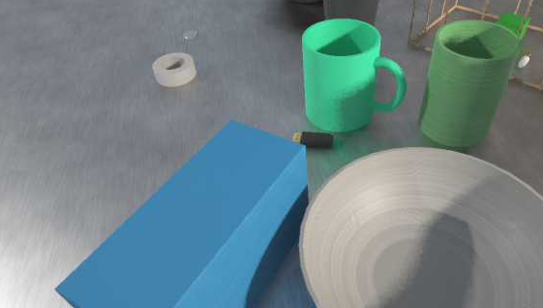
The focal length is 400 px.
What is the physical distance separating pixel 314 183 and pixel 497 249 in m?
0.18

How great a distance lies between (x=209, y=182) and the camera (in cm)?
28.4

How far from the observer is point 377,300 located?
11.94 inches

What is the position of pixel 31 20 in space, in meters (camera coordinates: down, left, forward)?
(-0.228, 0.410, 0.739)

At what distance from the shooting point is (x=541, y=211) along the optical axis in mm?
288

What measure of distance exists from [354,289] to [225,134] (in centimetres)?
15.9

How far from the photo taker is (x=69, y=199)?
16.69 inches

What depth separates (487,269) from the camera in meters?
0.31

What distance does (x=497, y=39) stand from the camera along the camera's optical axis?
1.291 feet

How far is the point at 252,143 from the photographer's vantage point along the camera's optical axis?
308mm

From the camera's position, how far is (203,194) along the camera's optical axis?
27.7 cm

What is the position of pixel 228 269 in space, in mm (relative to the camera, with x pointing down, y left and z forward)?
(75, 27, 260)

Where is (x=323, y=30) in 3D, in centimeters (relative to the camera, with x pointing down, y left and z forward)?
(-13.8, -5.9, 45.1)

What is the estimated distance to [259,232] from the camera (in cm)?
28.2

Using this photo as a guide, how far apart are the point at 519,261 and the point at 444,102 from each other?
16.8cm
